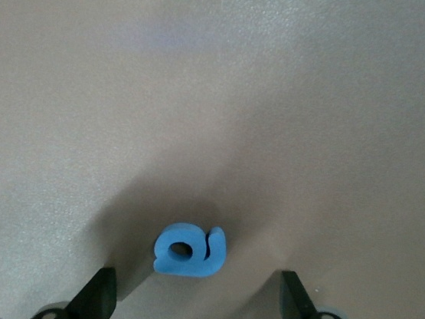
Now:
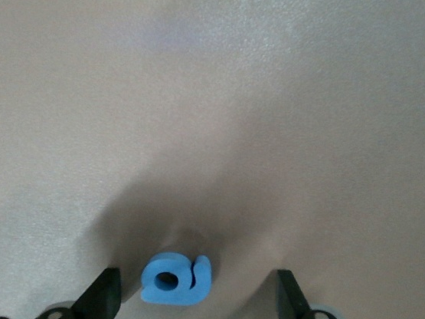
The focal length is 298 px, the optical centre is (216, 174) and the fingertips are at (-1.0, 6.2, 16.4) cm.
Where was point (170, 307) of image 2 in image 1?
[182, 280]
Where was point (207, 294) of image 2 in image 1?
[221, 268]
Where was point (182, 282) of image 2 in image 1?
[196, 253]
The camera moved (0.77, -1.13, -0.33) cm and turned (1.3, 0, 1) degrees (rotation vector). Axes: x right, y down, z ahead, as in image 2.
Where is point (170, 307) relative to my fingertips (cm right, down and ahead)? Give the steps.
Same point in image 1: (182, 280)
Lens distortion: small
With the camera's turn undone = (182, 280) rotated by (-1.3, 0, -1) degrees = (184, 288)
Shift in y = 288 - 307 = -19 px
Pixels from centre = 288 - 174 = 114 px
Depth = (focal length × move down - pixels from centre × move ahead) / shift = (298 × (-1.13) - 114 × (-0.33)) / (-19) = (-336.74 - (-37.62)) / (-19) = -299.12 / (-19) = 15.7 cm
Right of the camera = (x - centre x) × depth / focal length = (170 - 216) × 15.7 / 298 = -2.4 cm
Down from the camera = (y - centre y) × depth / focal length = (307 - 174) × 15.7 / 298 = 7.0 cm
Offset = (right, down, depth) - fingertips = (-2.4, 7.0, 15.7) - (-1.0, 6.2, 16.4) = (-1.4, 0.8, -0.7) cm
Between the fingers? yes
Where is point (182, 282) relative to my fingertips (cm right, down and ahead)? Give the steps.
Same point in image 1: (196, 253)
Lens distortion: small
With the camera's turn undone = (196, 253) rotated by (-1.3, 0, -1) degrees = (197, 261)
Shift in y = 261 - 282 = -21 px
Pixels from centre = 261 - 174 = 87 px
Depth = (focal length × move down - pixels from centre × move ahead) / shift = (298 × (-1.13) - 87 × (-0.33)) / (-21) = (-336.74 - (-28.71)) / (-21) = -308.03 / (-21) = 14.7 cm
Right of the camera = (x - centre x) × depth / focal length = (182 - 216) × 14.7 / 298 = -1.7 cm
Down from the camera = (y - centre y) × depth / focal length = (282 - 174) × 14.7 / 298 = 5.3 cm
Offset = (right, down, depth) - fingertips = (-1.7, 5.3, 14.7) - (-1.0, 6.2, 16.4) = (-0.7, -0.9, -1.7) cm
Between the fingers? maybe
